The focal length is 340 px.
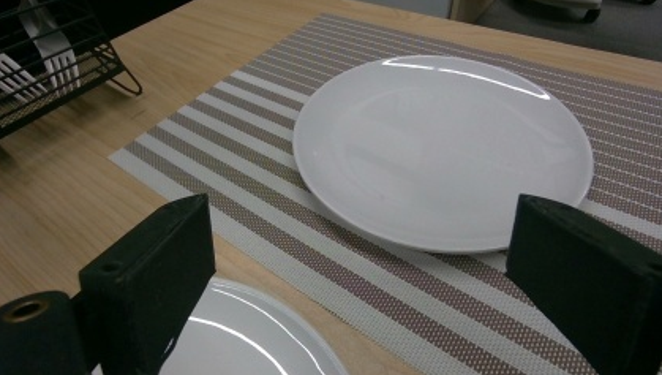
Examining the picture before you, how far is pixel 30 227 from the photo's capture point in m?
0.24

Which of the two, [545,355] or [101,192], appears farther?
[101,192]

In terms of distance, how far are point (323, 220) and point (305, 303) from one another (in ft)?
0.18

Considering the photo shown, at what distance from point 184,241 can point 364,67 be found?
0.873ft

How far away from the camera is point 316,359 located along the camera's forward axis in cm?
15.0

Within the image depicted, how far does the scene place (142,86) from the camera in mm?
346

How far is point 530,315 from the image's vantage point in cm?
17.5

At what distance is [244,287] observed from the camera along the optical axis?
0.565 ft

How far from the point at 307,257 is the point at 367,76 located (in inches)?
6.89

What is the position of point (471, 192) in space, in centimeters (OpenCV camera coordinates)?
(9.2, 0.3, 22.4)

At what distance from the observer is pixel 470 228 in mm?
201

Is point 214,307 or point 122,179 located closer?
point 214,307

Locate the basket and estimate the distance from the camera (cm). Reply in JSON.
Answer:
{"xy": [46, 51], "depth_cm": 29.5}

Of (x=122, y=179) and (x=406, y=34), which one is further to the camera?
(x=406, y=34)

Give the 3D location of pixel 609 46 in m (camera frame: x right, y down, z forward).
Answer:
(1.131, -0.572, 1.383)

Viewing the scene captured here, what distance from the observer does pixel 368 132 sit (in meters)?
0.27

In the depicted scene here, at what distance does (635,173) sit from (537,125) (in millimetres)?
67

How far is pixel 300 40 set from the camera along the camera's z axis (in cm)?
38.4
